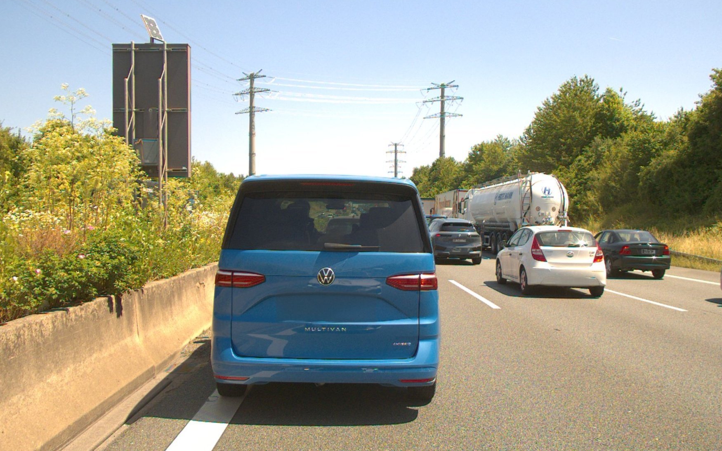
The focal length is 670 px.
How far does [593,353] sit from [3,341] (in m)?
6.23

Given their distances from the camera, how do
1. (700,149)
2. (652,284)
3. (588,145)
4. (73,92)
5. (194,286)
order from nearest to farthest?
(73,92) → (194,286) → (652,284) → (700,149) → (588,145)

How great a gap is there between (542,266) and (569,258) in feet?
1.95

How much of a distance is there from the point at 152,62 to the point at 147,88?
42cm

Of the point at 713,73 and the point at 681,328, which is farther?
the point at 713,73

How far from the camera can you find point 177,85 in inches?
429

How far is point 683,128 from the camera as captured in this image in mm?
44596

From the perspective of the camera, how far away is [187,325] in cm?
843

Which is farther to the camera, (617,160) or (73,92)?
(617,160)

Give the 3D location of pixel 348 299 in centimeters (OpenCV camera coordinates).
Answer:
(-10, 54, 505)

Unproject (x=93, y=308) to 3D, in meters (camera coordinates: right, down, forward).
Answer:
(-2.24, 0.66, 5.59)

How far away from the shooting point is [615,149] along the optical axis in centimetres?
5801

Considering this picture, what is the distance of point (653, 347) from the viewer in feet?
27.4

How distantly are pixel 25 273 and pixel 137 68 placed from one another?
6.94m

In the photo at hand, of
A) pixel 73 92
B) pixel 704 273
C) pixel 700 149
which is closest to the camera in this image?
pixel 73 92

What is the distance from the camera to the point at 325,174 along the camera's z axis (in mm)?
5321

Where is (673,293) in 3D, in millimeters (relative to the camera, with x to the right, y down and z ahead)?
(7114, 1484, 15159)

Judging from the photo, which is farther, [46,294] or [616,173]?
[616,173]

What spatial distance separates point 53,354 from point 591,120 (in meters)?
65.5

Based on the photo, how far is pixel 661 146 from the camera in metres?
46.6

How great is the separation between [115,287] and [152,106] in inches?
214

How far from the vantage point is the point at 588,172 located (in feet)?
196

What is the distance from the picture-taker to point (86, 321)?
216 inches
